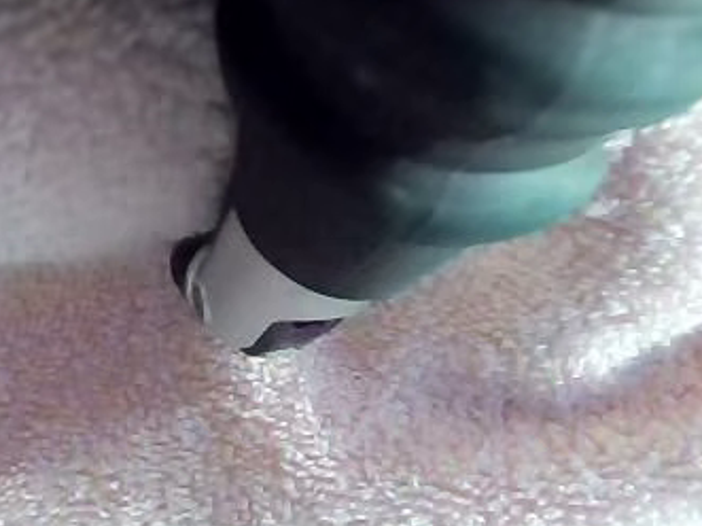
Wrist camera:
### does point (382, 37) sit closer to the lens than point (230, 348) does
yes

### Which is at less depth: point (374, 270) or point (85, 340)?
Point (374, 270) is nearer the lens.

### please estimate depth for point (552, 204)
Its depth is about 3.0 inches.

### Work out how far point (552, 204) is from point (374, 270).
Straight line: 0.8 inches.

